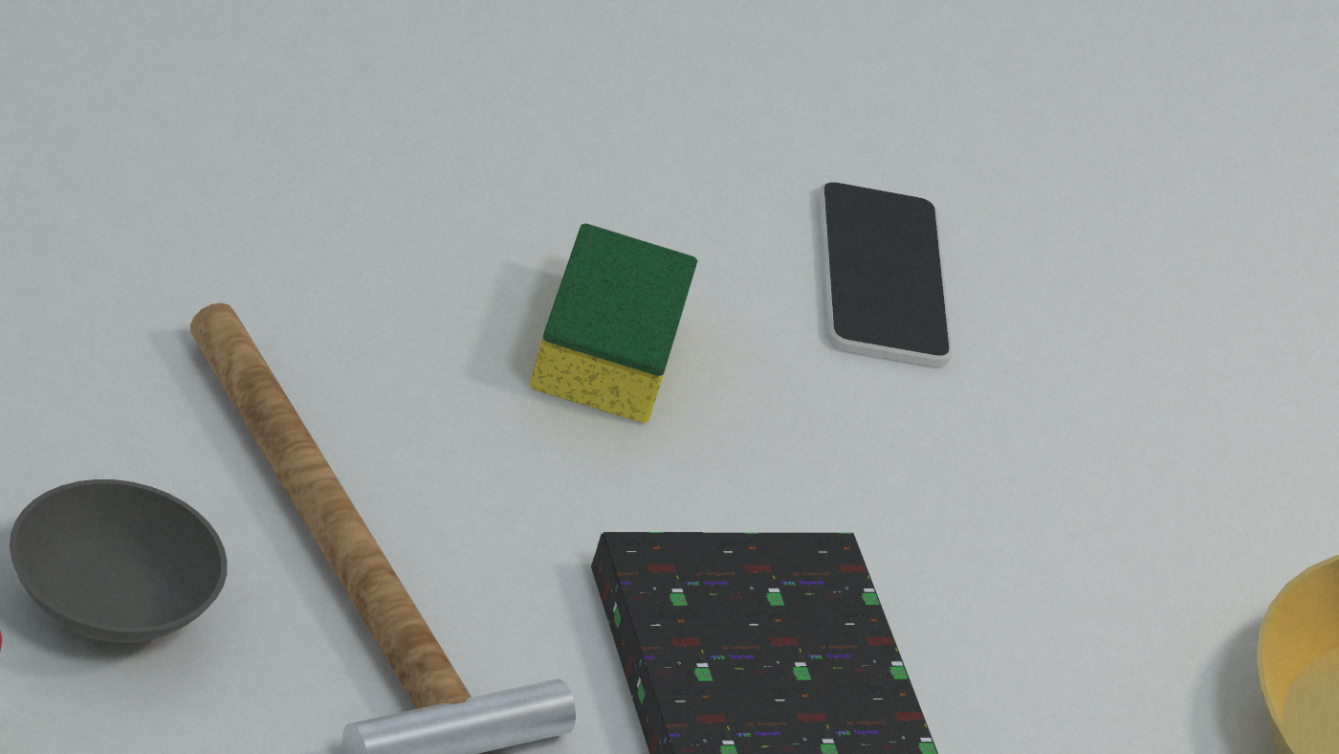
1. Estimate the distance from the camera to the hammer at x=373, y=579. Answer in m. Return JSON.
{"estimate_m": 1.92}
2. What's the spatial distance between the phone at x=883, y=275 and the hammer at x=373, y=579 in m? Return JSON.
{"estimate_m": 0.43}
3. Estimate the distance from the camera to the sponge at x=613, y=323. Answer in m. Return JSON.
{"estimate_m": 2.08}
4. How distant is the sponge at x=613, y=323 from the surface at x=818, y=238 in m? Return JSON.
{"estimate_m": 0.21}
5. Who's farther from the camera here, the bowl at x=118, y=559 or the phone at x=883, y=275? Return JSON.
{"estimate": "phone"}
6. What's the range from the camera to the surface at x=1130, y=514 in m? Return JSON.
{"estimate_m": 2.13}
